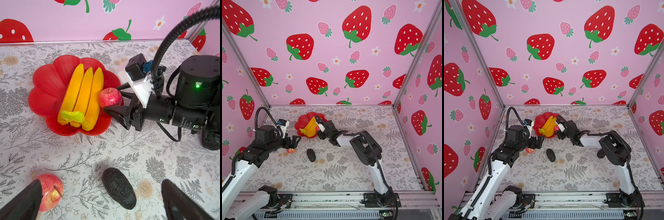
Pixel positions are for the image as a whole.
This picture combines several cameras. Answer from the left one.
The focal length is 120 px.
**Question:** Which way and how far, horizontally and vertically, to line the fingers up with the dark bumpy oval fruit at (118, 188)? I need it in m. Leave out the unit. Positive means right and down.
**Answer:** 0.034, 0.154

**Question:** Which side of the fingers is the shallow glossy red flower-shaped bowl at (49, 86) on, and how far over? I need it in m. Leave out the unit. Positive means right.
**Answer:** -0.151

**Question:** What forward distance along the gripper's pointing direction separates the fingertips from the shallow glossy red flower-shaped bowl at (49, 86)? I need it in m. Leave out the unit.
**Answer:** 0.297

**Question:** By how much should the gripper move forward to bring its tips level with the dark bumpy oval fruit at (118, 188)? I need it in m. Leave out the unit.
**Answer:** 0.103

